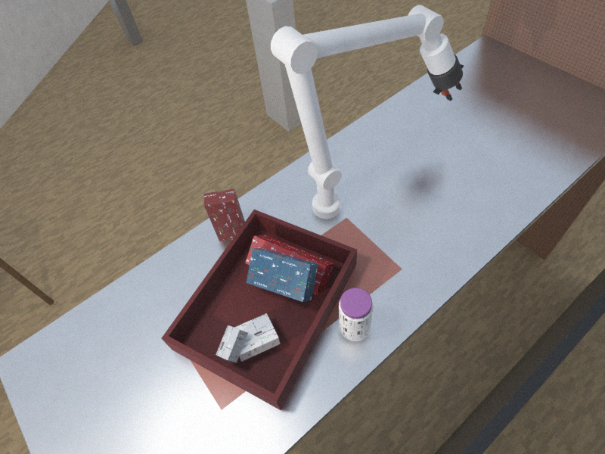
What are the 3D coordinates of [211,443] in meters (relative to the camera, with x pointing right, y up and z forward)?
(-0.191, -0.453, 0.908)

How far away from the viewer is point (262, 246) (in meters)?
1.072

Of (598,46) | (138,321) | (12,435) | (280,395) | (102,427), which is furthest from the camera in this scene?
(12,435)

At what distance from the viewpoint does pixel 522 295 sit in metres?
2.006

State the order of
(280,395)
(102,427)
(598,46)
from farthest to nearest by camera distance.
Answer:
(598,46), (102,427), (280,395)

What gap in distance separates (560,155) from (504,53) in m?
0.521

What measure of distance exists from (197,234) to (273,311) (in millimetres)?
330

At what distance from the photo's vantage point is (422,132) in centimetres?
138.7

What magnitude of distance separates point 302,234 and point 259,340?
29.2 centimetres

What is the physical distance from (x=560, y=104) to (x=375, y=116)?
599 mm

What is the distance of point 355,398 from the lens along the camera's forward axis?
1803 millimetres

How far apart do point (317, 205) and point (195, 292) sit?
0.406m

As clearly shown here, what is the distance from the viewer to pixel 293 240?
3.821 feet

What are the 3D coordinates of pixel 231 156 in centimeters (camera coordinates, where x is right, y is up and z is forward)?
(-44.2, 43.8, 267.7)

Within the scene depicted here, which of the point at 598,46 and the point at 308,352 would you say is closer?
the point at 308,352

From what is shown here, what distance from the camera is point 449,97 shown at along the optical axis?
1.228 metres

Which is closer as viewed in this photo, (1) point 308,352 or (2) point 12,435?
(1) point 308,352

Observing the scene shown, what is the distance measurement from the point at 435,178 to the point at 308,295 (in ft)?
1.850

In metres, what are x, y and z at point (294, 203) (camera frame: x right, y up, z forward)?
(-0.023, 0.069, 1.260)

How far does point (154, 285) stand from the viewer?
113.7 cm

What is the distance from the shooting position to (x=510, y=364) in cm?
183.3

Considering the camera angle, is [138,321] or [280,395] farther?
[138,321]

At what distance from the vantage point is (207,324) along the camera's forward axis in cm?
105.8
